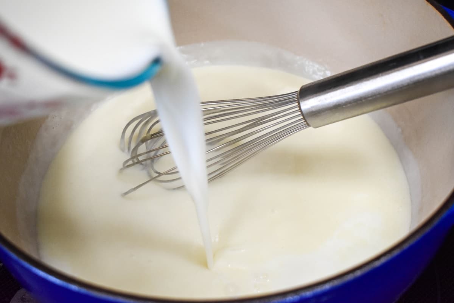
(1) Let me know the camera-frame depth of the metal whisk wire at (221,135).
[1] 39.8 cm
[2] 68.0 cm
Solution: 1
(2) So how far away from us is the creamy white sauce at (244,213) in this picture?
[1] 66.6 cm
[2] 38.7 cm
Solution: 2
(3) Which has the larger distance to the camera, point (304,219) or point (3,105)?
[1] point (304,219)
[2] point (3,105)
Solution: 1
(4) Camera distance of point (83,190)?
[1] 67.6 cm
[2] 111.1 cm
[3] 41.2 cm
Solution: 3
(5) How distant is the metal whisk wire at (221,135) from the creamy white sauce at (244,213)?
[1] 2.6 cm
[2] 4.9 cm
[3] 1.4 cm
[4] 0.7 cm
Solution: 2
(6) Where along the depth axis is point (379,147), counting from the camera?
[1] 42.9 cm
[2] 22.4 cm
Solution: 1
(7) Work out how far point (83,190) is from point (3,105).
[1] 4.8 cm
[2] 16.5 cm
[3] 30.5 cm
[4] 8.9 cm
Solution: 2
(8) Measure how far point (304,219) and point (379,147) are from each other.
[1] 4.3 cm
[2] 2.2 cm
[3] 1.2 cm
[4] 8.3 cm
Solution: 4
